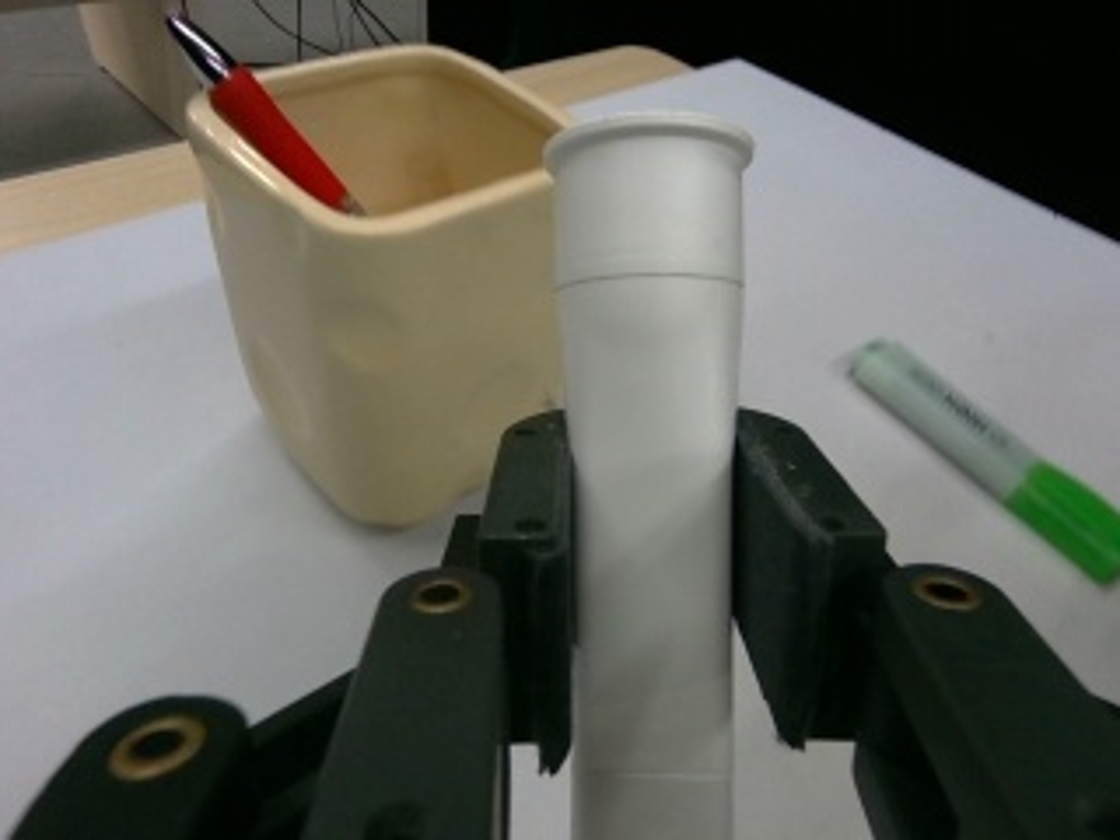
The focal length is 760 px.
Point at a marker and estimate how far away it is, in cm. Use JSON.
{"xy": [1044, 498], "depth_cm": 26.7}
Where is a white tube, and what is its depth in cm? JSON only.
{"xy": [649, 166], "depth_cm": 8.7}
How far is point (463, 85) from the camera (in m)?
0.223
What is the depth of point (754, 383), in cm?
31.2
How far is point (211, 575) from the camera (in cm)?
22.0
